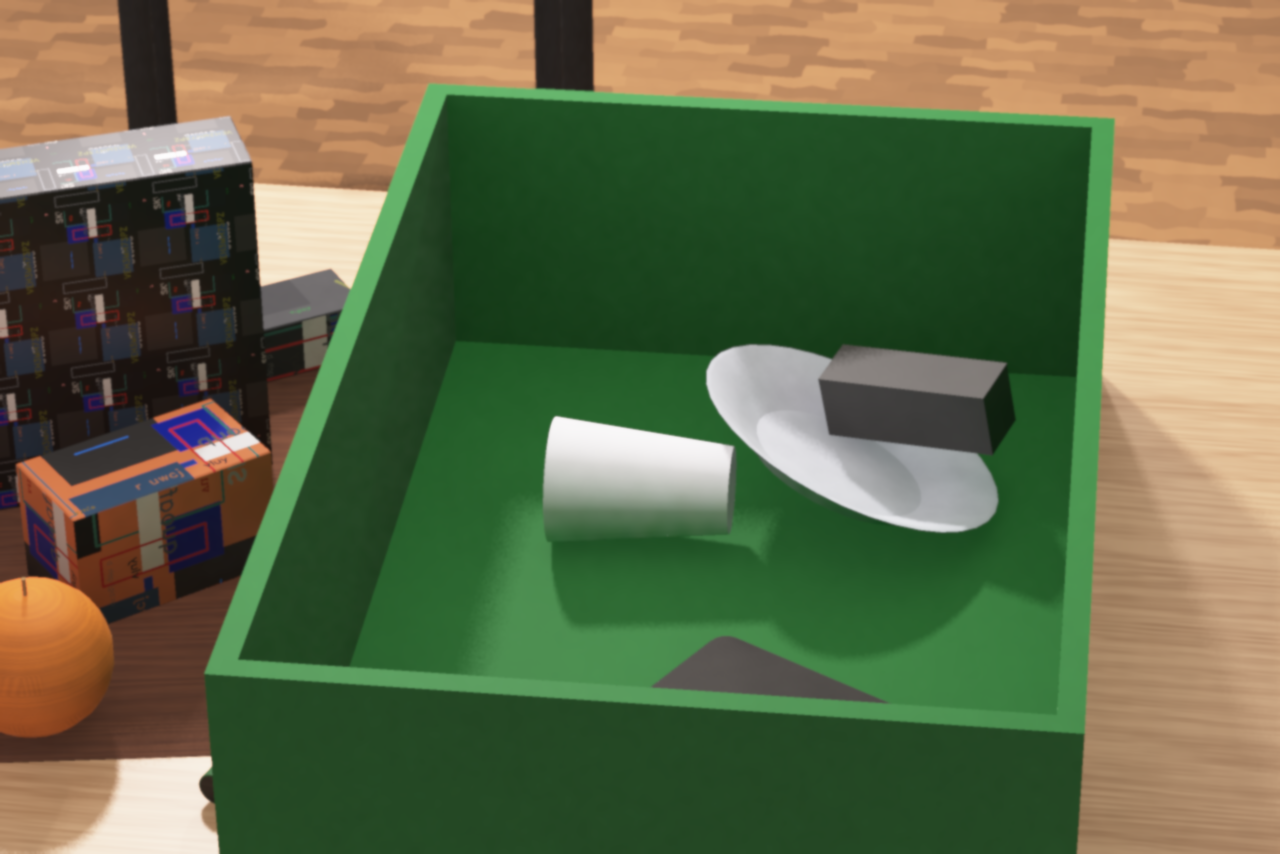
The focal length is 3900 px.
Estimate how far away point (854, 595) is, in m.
2.126
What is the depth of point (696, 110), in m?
2.258
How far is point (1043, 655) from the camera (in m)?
2.077
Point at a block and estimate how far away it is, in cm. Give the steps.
Location: (917, 399)
Edge pixels: (820, 388), (1014, 411)
Size in pixels = sqrt((1014 - 820)^2 + (411 - 388)^2) = 195 px
Real size: about 11.0 cm
Distance = focal length * real size / size in pixels = 3900 * 11.0 / 195 = 220.0 cm
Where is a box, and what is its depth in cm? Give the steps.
Location: (147, 509)
Edge pixels: (120, 429), (178, 598)
Size in pixels = sqrt((178 - 120)^2 + (598 - 429)^2) = 179 px
Real size: about 9.8 cm
Distance = focal length * real size / size in pixels = 3900 * 9.8 / 179 = 213.5 cm
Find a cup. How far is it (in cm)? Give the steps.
Location: (634, 484)
Edge pixels: (544, 479), (735, 479)
Size in pixels = 735 - 544 = 191 px
Real size: about 10.4 cm
Distance = focal length * real size / size in pixels = 3900 * 10.4 / 191 = 212.4 cm
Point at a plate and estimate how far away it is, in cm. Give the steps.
Location: (840, 466)
Edge pixels: (712, 360), (971, 527)
Size in pixels = sqrt((971 - 712)^2 + (527 - 360)^2) = 308 px
Real size: about 17.5 cm
Distance = focal length * real size / size in pixels = 3900 * 17.5 / 308 = 221.6 cm
